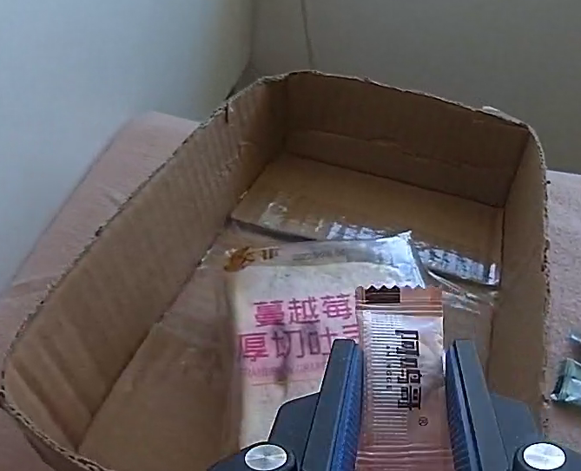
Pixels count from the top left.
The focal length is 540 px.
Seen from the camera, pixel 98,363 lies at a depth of 8in.
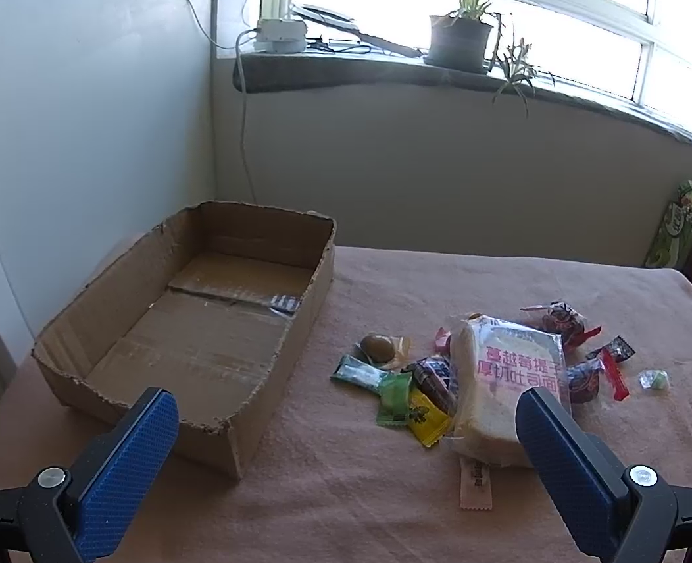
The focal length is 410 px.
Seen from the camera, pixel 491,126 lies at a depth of 30in.
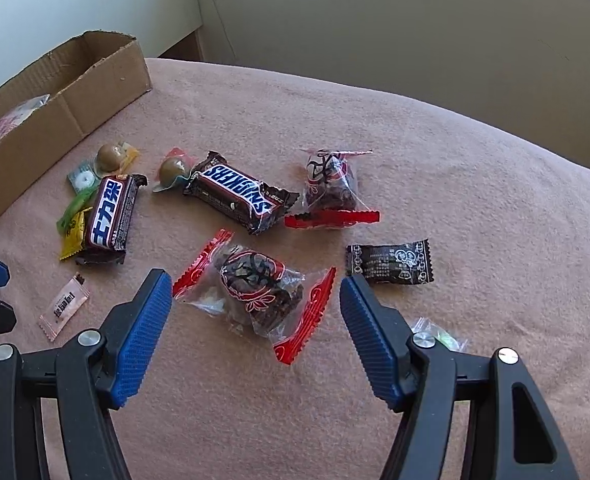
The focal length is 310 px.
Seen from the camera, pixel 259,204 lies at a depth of 8in.
